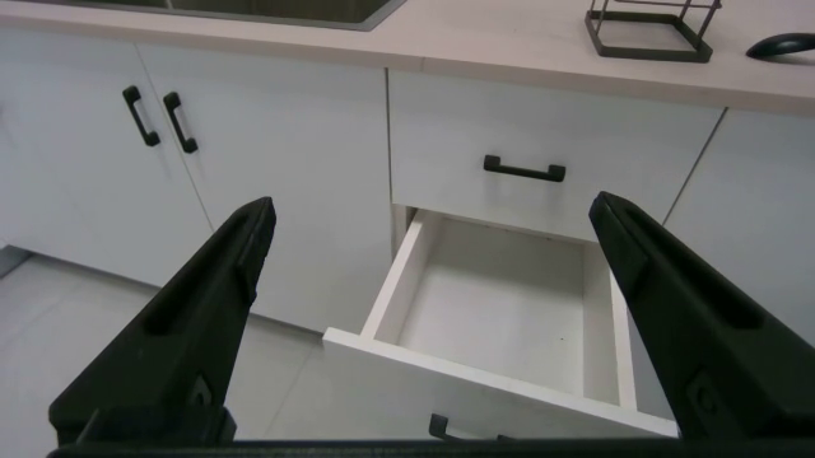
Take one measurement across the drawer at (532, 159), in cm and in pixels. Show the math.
Real span ≈ 36.8 cm
Endpoints: (391, 143), (685, 178)
Span in pixels = √((685 − 391)² + (178 − 143)²) = 296 px
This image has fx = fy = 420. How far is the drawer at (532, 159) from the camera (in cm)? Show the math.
Depth = focal length × real span / span in pixels = 420 × 36.8 / 296 = 52.2 cm
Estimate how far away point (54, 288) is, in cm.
115.9
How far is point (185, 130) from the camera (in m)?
0.676
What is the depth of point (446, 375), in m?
0.446
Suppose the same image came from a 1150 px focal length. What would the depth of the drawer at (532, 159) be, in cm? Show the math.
Depth = focal length × real span / span in pixels = 1150 × 36.8 / 296 = 143.0 cm
